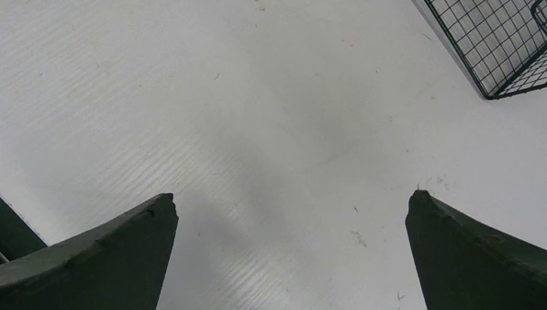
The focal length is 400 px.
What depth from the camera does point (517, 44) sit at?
382mm

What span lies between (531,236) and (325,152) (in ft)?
0.72

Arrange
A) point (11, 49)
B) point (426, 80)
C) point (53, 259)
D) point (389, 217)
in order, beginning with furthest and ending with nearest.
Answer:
1. point (426, 80)
2. point (389, 217)
3. point (11, 49)
4. point (53, 259)

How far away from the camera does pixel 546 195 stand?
36.9 centimetres

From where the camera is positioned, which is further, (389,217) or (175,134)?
(389,217)

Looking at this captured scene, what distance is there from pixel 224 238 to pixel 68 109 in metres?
0.14

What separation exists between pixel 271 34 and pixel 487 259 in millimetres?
277

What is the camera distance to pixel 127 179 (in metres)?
0.29

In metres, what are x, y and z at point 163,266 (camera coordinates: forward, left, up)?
(0.138, 0.038, -0.038)

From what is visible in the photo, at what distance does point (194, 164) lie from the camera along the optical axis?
11.89 inches

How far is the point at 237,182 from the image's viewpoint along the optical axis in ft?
1.01

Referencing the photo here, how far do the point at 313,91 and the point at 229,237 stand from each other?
5.36 inches

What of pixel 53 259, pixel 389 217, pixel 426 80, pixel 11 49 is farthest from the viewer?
pixel 426 80

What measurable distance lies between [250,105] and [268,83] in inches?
0.96

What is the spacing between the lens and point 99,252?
3.67 inches

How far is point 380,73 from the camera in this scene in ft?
1.14

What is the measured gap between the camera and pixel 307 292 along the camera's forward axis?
1.011ft

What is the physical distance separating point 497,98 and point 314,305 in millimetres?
251

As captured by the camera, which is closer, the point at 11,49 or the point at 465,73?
the point at 11,49

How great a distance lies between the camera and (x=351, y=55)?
34.2cm

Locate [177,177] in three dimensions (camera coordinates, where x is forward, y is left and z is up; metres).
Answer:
(0.298, 0.071, -0.016)

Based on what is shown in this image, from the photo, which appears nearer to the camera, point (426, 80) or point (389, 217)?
point (389, 217)

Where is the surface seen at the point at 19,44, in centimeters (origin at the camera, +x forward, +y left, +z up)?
(28.7, 17.9, 7.8)
